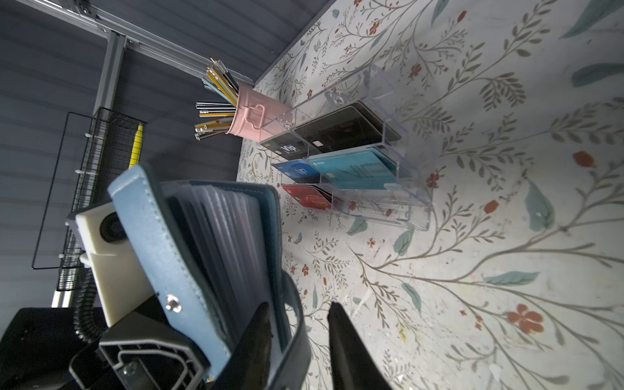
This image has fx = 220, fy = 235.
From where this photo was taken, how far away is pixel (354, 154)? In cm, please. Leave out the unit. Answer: 18.2
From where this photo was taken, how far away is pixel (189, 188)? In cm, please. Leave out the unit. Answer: 8.1
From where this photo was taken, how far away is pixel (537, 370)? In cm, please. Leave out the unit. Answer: 13.0
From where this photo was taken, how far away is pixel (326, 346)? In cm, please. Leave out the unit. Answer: 27.7
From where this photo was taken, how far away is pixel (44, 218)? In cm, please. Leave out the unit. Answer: 53.2
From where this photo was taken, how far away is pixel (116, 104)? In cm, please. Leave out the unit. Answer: 61.0
